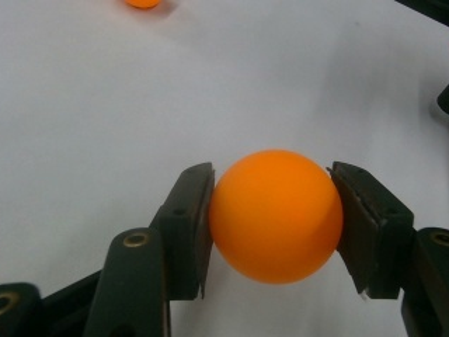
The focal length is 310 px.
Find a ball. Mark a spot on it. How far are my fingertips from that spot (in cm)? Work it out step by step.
Where the fingertips would meet: pixel (268, 188), depth ≈ 11.4 cm
Ball: pixel (272, 214), depth ≈ 6.7 cm
Forward = object depth - fingertip depth = 6.7 - 11.4 = -4.7 cm
Right of the fingertips ≈ -0.3 cm
Down from the fingertips ≈ 0.3 cm
Total distance = √(forward² + right² + down²) = √((-4.7)² + (-0.3)² + 0.3²) = 4.7 cm
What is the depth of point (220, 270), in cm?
13.4
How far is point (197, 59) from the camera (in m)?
0.204
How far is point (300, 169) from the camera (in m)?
0.074
